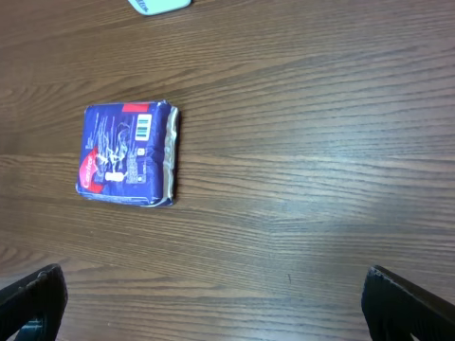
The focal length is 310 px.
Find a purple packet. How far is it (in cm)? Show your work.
Position in the image: (130, 132)
Endpoints: (123, 202), (130, 102)
Size in the image = sqrt((130 - 123)^2 + (202 - 102)^2) = 100 px
Real size: about 12.7 cm
Depth = focal length * real size / size in the image = 310 * 12.7 / 100 = 39.4 cm
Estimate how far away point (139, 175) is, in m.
0.373
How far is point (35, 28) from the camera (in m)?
0.557
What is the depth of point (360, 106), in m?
0.343
